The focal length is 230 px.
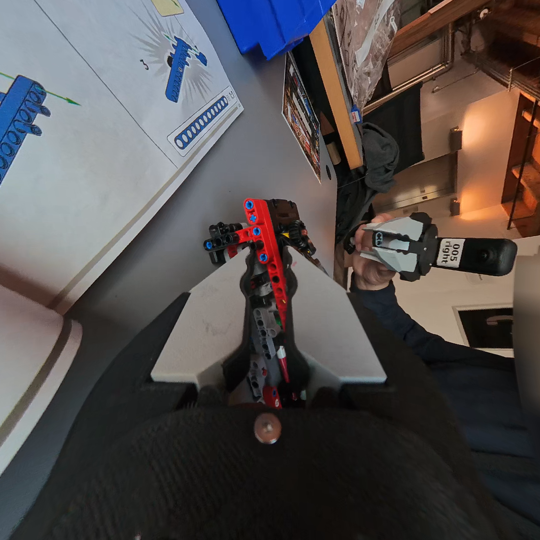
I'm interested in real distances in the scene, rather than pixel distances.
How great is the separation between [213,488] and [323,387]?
0.03 meters

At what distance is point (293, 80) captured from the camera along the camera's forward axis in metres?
0.42

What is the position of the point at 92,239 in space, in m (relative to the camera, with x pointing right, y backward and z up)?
(-0.076, -0.097, 0.013)

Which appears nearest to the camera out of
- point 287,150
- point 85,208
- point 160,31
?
point 85,208

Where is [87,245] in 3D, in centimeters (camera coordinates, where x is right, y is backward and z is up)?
(-7.6, -9.5, 1.0)

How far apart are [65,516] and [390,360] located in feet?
0.26

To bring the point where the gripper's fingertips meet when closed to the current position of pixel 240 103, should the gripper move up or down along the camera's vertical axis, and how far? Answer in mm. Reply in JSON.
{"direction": "up", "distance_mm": 154}

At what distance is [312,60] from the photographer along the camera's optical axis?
1.556 feet

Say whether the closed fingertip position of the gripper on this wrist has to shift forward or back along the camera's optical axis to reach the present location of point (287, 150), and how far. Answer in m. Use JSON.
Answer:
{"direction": "forward", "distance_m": 0.175}

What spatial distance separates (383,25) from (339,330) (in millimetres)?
873

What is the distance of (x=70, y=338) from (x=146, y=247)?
2.60 inches

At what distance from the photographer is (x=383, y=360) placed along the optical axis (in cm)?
6.8

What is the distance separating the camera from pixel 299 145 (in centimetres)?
38.2

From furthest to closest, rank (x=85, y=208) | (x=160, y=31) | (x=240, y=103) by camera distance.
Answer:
(x=240, y=103), (x=160, y=31), (x=85, y=208)

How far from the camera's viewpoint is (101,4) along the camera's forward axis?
12.0 centimetres

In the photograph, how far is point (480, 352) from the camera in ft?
1.40

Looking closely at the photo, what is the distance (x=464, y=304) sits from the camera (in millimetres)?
2358

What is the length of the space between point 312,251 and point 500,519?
0.15 m

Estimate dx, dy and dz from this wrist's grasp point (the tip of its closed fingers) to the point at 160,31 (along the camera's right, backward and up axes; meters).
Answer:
(-0.074, -0.001, 0.147)

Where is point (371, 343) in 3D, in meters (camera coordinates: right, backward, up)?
(0.033, -0.073, -0.024)

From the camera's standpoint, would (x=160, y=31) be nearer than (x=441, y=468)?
No

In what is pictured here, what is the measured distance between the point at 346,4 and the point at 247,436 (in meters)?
0.76

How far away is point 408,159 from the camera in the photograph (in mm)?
1290

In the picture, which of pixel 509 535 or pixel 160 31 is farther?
pixel 160 31

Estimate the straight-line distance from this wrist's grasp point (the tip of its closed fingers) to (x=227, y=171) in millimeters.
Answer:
90

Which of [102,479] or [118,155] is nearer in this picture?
[102,479]

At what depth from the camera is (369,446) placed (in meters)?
0.05
